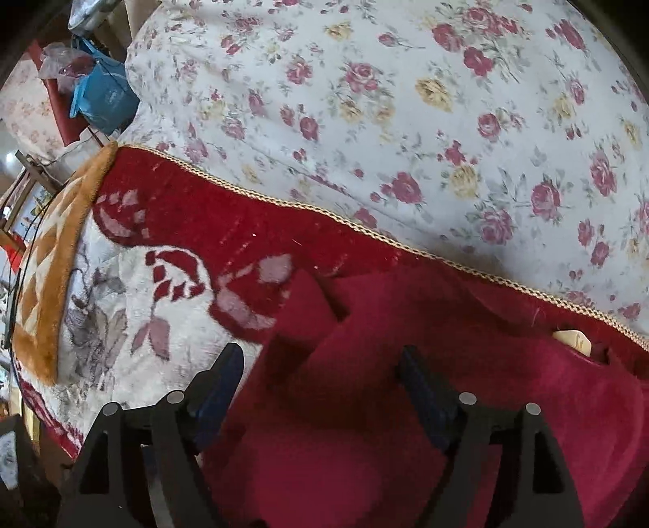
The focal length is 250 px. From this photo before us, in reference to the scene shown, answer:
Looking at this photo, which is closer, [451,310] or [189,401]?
[189,401]

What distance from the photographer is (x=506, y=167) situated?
0.401 feet

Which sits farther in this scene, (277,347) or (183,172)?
(183,172)

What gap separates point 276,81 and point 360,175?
0.418ft

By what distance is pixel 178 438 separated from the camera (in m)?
0.052

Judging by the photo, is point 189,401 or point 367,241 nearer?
point 189,401

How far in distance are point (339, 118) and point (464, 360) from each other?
0.196m

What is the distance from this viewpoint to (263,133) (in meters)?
0.215

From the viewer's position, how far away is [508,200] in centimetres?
13.3

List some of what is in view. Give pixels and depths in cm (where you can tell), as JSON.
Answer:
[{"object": "blue bag", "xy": [106, 98]}, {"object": "floral sheet", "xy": [406, 122], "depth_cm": 14.7}, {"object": "cream tag", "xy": [572, 339]}, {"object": "red garment", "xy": [365, 406], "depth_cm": 11.4}]

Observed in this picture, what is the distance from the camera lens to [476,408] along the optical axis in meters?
0.063

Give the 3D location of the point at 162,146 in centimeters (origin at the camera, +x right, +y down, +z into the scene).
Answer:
(-24.3, -20.5, 28.8)

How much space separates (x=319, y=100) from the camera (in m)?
0.171

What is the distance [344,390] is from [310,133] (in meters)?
0.200

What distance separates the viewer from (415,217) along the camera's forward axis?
0.616ft

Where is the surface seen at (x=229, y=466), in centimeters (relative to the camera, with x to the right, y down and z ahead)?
(-5.0, 10.2, 10.1)

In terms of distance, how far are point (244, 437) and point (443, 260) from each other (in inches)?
7.81

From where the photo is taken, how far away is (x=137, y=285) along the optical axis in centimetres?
25.5
